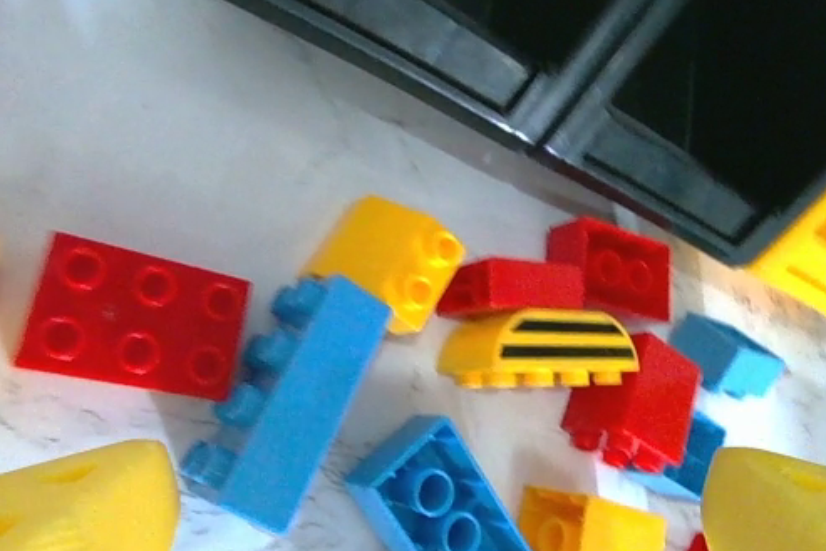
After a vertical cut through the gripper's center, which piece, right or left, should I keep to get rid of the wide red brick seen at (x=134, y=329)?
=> right
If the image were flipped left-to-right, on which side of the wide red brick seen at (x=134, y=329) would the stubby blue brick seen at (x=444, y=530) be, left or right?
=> left
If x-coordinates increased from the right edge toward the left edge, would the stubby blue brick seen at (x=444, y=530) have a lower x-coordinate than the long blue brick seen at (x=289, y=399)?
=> yes
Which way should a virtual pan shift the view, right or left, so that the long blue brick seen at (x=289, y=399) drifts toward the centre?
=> left
